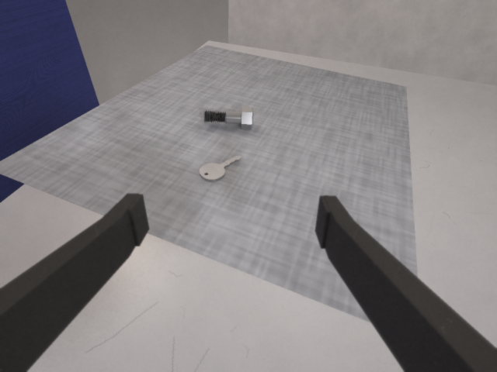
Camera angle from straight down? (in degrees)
47°
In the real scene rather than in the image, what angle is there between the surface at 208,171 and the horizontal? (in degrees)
2°
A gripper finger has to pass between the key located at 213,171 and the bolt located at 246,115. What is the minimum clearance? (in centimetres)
5 cm
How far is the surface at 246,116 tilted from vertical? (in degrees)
31°
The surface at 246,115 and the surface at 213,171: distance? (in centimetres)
10 cm
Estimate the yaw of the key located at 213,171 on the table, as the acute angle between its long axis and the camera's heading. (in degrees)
51°
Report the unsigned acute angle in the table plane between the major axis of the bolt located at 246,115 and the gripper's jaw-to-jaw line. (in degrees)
2°
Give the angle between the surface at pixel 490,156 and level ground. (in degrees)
0°
